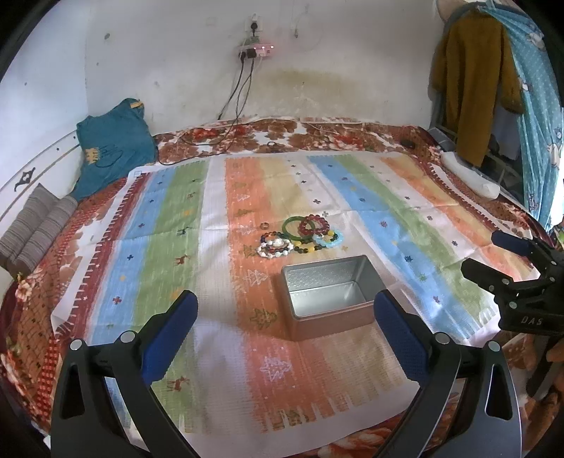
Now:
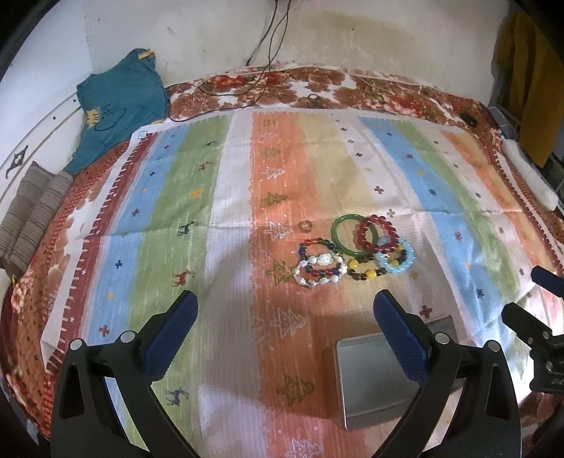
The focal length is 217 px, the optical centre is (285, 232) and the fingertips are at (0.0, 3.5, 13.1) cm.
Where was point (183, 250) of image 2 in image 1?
[181, 244]
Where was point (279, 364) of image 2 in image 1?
[250, 301]
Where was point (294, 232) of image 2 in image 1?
[257, 229]
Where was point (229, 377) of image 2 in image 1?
[215, 313]
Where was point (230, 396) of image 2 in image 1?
[216, 325]
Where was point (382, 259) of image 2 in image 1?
[318, 239]
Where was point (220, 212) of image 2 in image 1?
[205, 221]
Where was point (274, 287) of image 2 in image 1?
[244, 259]
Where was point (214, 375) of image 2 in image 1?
[204, 313]
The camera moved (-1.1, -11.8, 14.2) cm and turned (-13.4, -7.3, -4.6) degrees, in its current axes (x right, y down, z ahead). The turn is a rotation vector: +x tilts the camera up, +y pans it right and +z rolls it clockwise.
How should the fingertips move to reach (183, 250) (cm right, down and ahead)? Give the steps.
In image 1: (181, 244)
Lens distortion: small
With the camera's turn undone = (181, 244) rotated by (13.4, 7.3, 4.6) degrees = (213, 186)
Disparity in y = 186 - 250 = -64 px
Pixels from centre = 186 - 232 = -46 px
Depth = (focal length × move down - pixels from centre × move ahead) / disparity = (217 × (-11.8) - (-46) × 14.2) / (-64) = (-2560.6 - (-653.2)) / (-64) = -1907.4 / (-64) = 29.8 cm
Right of the camera ≈ -15.4 cm
Down from the camera ≈ 2.7 cm
Offset = (right, down, depth) - fingertips = (-15.4, 2.7, 29.8) - (0.0, 3.5, 13.1) = (-15.4, -0.8, 16.7) cm
Between the fingers? no
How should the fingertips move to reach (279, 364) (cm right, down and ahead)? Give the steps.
In image 1: (250, 301)
Lens distortion: too large to triangulate
Depth by eye ≈ 20.9 cm
Right of the camera ≈ -0.7 cm
Down from the camera ≈ 14.7 cm
Offset = (right, down, depth) - fingertips = (-0.7, 14.7, 20.9) - (0.0, 3.5, 13.1) = (-0.7, 11.2, 7.8) cm
Between the fingers? no
